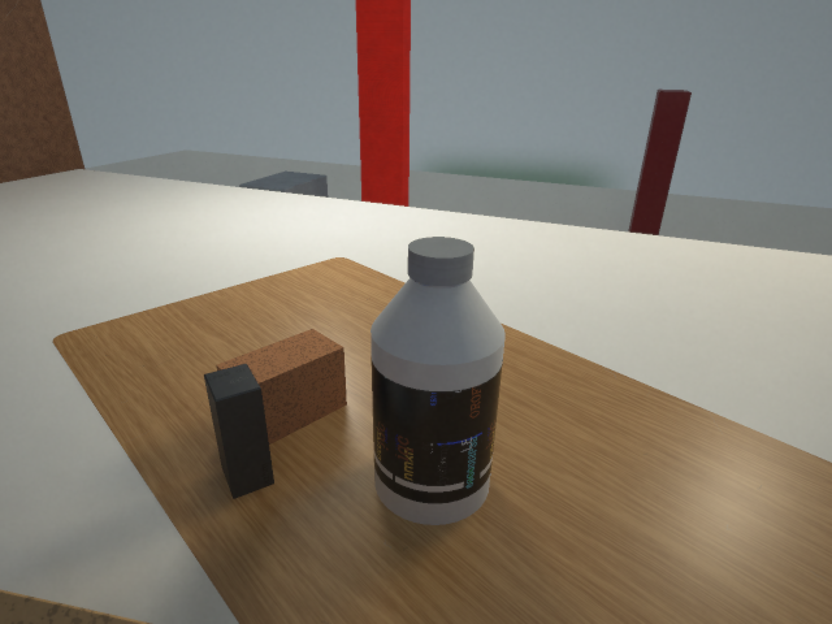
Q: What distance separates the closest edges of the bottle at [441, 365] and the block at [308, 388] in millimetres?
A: 56
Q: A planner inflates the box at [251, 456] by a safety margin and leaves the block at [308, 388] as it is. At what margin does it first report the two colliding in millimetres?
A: 4
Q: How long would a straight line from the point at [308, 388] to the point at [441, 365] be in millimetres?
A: 132
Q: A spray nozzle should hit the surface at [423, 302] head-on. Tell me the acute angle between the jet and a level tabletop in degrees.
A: 36
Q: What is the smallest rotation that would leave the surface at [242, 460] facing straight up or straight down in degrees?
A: 90
